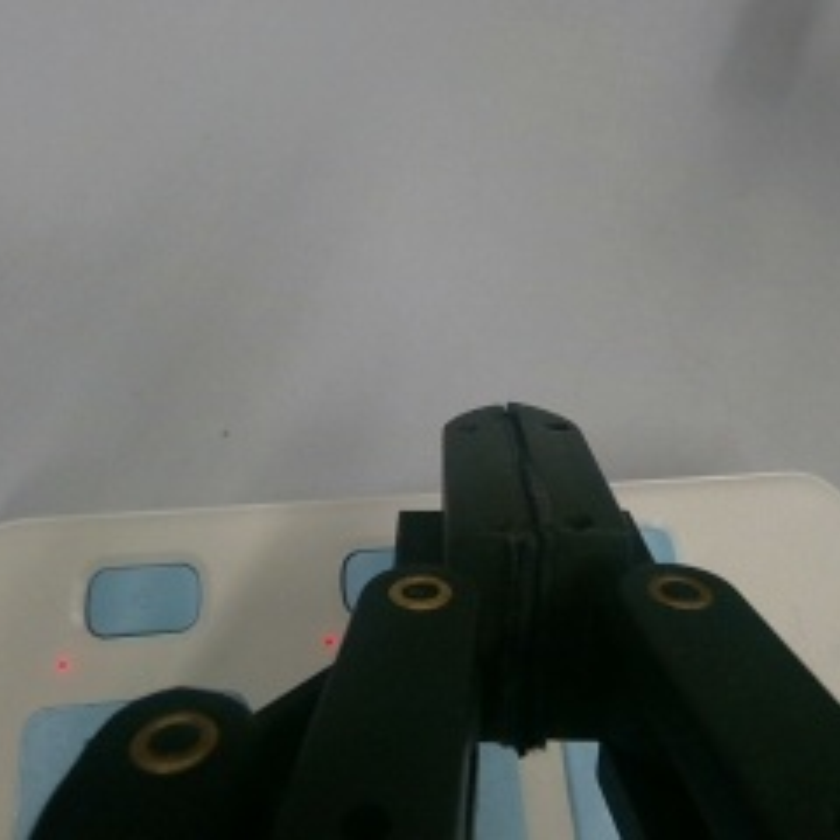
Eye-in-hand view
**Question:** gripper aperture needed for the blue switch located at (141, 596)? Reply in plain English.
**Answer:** The physical width of the blue switch located at (141, 596) comes out to 0.012 m.

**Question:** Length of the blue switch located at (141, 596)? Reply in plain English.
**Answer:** End to end, the blue switch located at (141, 596) spans about 0.018 m.

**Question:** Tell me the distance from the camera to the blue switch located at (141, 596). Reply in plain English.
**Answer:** Along the camera's viewing axis, the blue switch located at (141, 596) is 0.128 m out.

